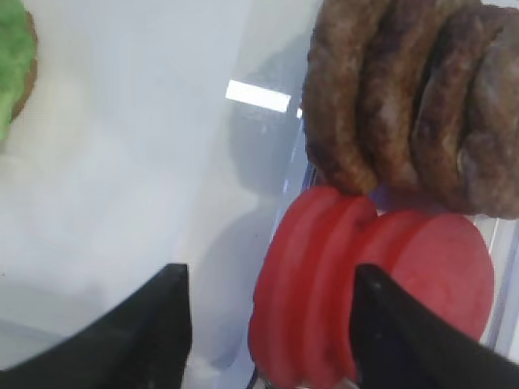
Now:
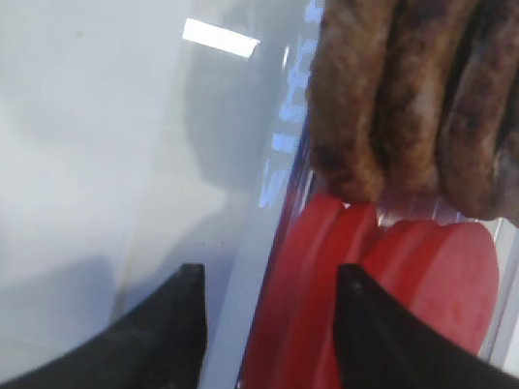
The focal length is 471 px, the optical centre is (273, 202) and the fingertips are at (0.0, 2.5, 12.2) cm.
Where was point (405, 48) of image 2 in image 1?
[371, 74]
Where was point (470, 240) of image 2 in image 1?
[453, 228]
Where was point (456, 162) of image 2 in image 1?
[425, 158]
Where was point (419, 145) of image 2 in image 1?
[390, 144]
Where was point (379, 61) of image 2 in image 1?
[351, 82]
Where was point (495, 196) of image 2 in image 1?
[465, 189]
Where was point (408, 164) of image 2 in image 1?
[386, 160]
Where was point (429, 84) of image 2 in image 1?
[392, 98]
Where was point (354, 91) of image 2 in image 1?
[331, 101]
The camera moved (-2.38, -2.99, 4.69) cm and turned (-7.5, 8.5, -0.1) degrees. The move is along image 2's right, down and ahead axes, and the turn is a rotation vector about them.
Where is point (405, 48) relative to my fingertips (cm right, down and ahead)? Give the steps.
In image 1: (371, 74)
Lens distortion: small
Corrected for the turn = (371, 74) rotated by (7.5, -8.5, 0.1) degrees = (303, 8)
Parallax in x = 303 − 405 = -102 px
Pixels from centre = 303 − 273 = 30 px
Depth = (focal length × move right − pixels from centre × move ahead) ÷ parallax = (471 × (-2.38) − 30 × 4.69) ÷ (-102) = (-1120.98 − 140.7) ÷ (-102) = -1261.68 ÷ (-102) = 12.4 cm
Right of the camera = (x − centre x) × depth ÷ focal length = (405 − 273) × 12.4 ÷ 471 = 3.5 cm
Down from the camera = (y − centre y) × depth ÷ focal length = (48 − 202) × 12.4 ÷ 471 = -4.1 cm
Offset = (right, down, depth) − fingertips = (3.5, -4.1, 12.4) − (0.0, 2.5, 12.2) = (3.5, -6.6, 0.2) cm
Between the fingers? no
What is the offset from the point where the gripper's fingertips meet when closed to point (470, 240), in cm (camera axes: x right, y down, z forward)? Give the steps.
In image 1: (453, 228)
Lens distortion: small
Corrected for the turn = (453, 228) rotated by (7.5, -8.5, 0.1) degrees = (377, 167)
Parallax in x = 377 − 470 = -93 px
Pixels from centre = 377 − 273 = 104 px
Depth = (focal length × move right − pixels from centre × move ahead) ÷ parallax = (471 × (-2.38) − 104 × 4.69) ÷ (-93) = (-1120.98 − 487.76) ÷ (-93) = -1608.74 ÷ (-93) = 17.3 cm
Right of the camera = (x − centre x) × depth ÷ focal length = (470 − 273) × 17.3 ÷ 471 = 7.2 cm
Down from the camera = (y − centre y) × depth ÷ focal length = (240 − 202) × 17.3 ÷ 471 = 1.4 cm
Offset = (right, down, depth) − fingertips = (7.2, 1.4, 17.3) − (0.0, 2.5, 12.2) = (7.2, -1.1, 5.1) cm
Between the fingers? no
